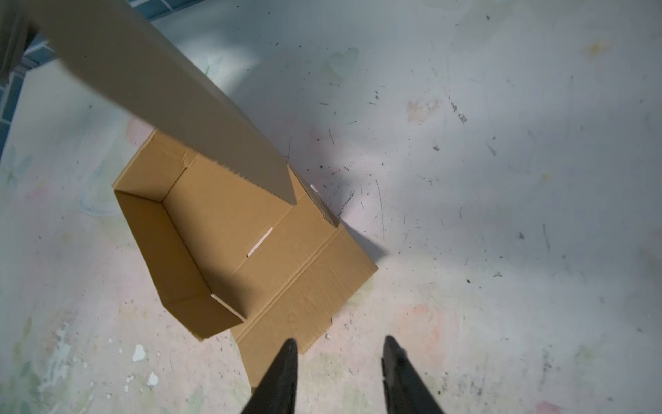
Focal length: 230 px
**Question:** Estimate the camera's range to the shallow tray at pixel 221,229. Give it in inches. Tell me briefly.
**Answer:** In camera coordinates, the shallow tray at pixel 221,229 has a depth of 10.4 inches.

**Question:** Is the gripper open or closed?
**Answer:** The gripper is open, with a gap between its two dark fingers.

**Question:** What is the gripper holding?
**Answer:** The gripper doesn't appear to be holding anything.

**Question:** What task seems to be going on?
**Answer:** It seems to be handling or folding an open cardboard box, though the exact task isn't clear.

